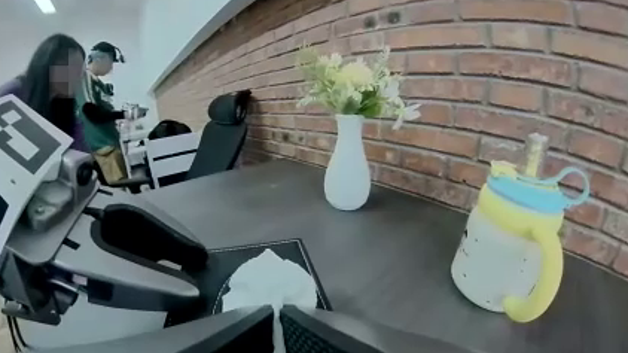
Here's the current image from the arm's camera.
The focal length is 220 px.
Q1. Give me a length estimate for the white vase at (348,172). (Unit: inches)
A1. 7.8 in

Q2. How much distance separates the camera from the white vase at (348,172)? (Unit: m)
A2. 0.462 m

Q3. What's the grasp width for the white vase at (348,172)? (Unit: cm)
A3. 7.9 cm

